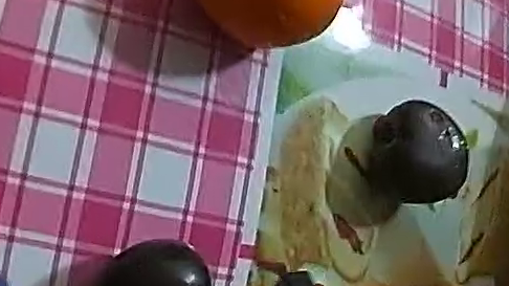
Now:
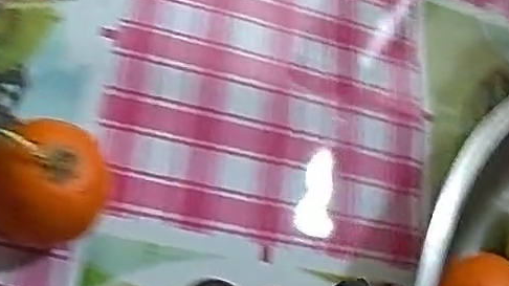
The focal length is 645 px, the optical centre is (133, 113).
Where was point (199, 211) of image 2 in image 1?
[387, 23]
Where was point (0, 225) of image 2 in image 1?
[215, 15]
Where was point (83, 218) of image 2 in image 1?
[330, 12]
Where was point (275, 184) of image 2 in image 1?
[450, 7]
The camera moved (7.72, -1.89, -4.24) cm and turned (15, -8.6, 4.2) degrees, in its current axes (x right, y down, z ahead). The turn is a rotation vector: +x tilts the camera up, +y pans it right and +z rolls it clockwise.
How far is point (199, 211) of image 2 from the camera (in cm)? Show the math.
In image 1: (387, 23)
Lens distortion: too large to triangulate
Depth by eye ≈ 20.6 cm
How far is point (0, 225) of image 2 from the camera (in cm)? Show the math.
In image 1: (215, 15)
Lens distortion: small
Without the rotation = (215, 15) rotated by (-15, 8.6, -4.2) degrees = (314, 175)
Disparity in x = 314 - 0 = 314 px
Pixels from centre = 314 - 133 = 181 px
Depth = (focal length * move right - pixels from centre * move ahead) / disparity = (645 * 7.72 - 181 * (-4.24)) / 314 = (4979.4 - (-767.44)) / 314 = 5746.84 / 314 = 18.3 cm
